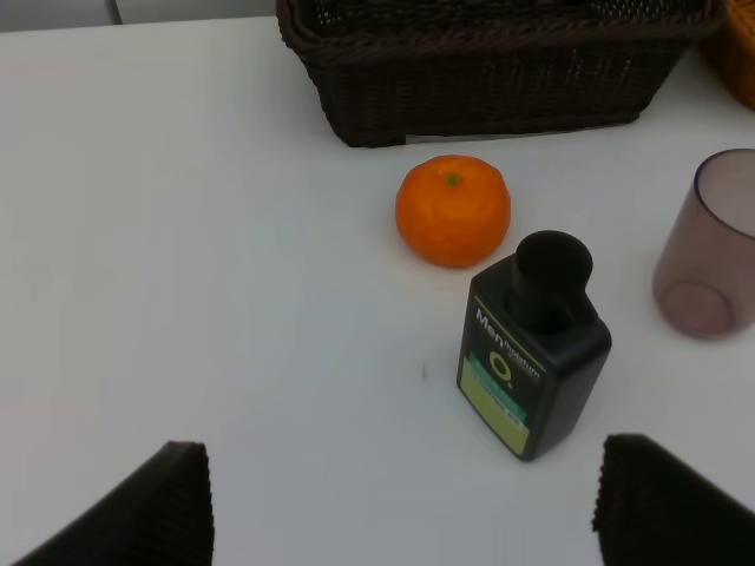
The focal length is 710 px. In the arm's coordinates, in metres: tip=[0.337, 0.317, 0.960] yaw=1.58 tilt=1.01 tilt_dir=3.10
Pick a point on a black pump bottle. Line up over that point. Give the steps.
Black pump bottle: pixel (536, 342)
Where the gripper would land: below the image
Gap right in the image ≈ 0.077 m
Gap up in the image ≈ 0.112 m
Image right, in the arm's axes = (cos(yaw), sin(yaw)) = (cos(1.58), sin(1.58)) = (-0.009, 1.000)
Image up, in the arm's axes = (-sin(yaw), cos(yaw)) = (-1.000, -0.009)
Move = gap right * image right + gap up * image up = 0.077 * (-0.009, 1.000) + 0.112 * (-1.000, -0.009) = (-0.113, 0.076) m
New position = tip + move = (0.337, 0.317) + (-0.113, 0.076) = (0.224, 0.393) m
Length of the move = sqrt((-0.113)^2 + 0.076^2) = 0.136 m
Lined up already (within 0.02 m)? 0.136 >= 0.02, so no
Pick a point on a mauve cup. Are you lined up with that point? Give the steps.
Mauve cup: pixel (703, 282)
Where the gripper would land: below the image
Gap right in the image ≈ 0.188 m
Gap up in the image ≈ 0.176 m
Image right, in the arm's axes = (cos(yaw), sin(yaw)) = (cos(1.58), sin(1.58)) = (-0.009, 1.000)
Image up, in the arm's axes = (-sin(yaw), cos(yaw)) = (-1.000, -0.009)
Move = gap right * image right + gap up * image up = 0.188 * (-0.009, 1.000) + 0.176 * (-1.000, -0.009) = (-0.178, 0.186) m
New position = tip + move = (0.337, 0.317) + (-0.178, 0.186) = (0.159, 0.503) m
Length of the move = sqrt((-0.178)^2 + 0.186^2) = 0.257 m
Lined up (within 0.02 m)? 0.257 >= 0.02, so no
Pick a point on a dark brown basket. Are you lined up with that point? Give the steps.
Dark brown basket: pixel (399, 70)
Where the gripper would land: below the image
Gap right in the image ≈ 0.026 m
Gap up in the image ≈ 0.339 m
Image right, in the arm's axes = (cos(yaw), sin(yaw)) = (cos(1.58), sin(1.58)) = (-0.009, 1.000)
Image up, in the arm's axes = (-sin(yaw), cos(yaw)) = (-1.000, -0.009)
Move = gap right * image right + gap up * image up = 0.026 * (-0.009, 1.000) + 0.339 * (-1.000, -0.009) = (-0.339, 0.023) m
New position = tip + move = (0.337, 0.317) + (-0.339, 0.023) = (-0.002, 0.340) m
Length of the move = sqrt((-0.339)^2 + 0.023^2) = 0.340 m
Lined up (within 0.02 m)? 0.340 >= 0.02, so no
